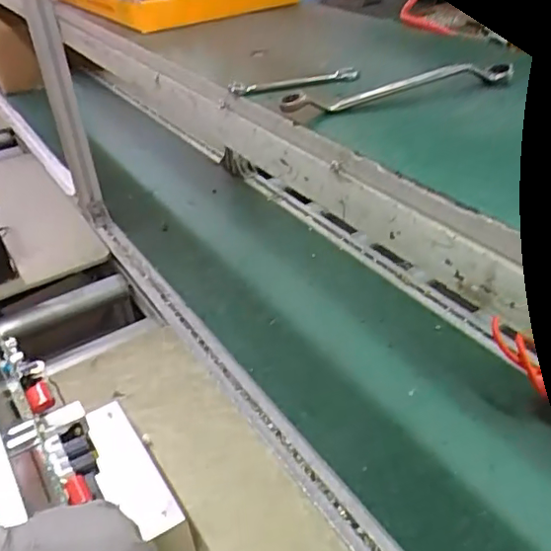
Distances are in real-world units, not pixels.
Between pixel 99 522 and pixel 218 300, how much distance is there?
67.6 centimetres

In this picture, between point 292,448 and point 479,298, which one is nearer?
point 479,298

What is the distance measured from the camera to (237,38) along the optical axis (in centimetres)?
96.9

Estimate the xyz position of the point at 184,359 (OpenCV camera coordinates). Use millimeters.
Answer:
(-132, 122, 842)

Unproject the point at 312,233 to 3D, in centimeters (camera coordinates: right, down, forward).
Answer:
(7.3, -8.3, 115.5)

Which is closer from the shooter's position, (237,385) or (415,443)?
(415,443)

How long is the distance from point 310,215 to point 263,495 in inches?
25.99

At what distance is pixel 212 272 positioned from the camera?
101.4 cm

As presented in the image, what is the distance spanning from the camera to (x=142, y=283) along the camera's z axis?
102.2 cm

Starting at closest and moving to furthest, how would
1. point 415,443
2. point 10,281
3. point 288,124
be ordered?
point 288,124, point 415,443, point 10,281

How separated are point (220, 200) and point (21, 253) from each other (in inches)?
16.97

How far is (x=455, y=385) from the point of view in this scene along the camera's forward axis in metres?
0.779

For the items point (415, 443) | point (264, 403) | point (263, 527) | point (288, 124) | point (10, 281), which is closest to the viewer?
point (288, 124)

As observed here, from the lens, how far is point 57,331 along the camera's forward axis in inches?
48.72

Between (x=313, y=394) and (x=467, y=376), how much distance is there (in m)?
0.211

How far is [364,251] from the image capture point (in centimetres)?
107.9

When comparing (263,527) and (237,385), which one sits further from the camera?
(237,385)

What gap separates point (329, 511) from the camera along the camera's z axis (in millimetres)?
641

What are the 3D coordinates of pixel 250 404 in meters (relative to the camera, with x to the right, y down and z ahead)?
(-0.033, 0.171, 0.776)

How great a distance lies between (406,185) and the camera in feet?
1.309

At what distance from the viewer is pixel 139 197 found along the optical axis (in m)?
1.346

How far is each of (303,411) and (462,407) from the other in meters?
0.204

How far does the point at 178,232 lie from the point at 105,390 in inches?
15.84
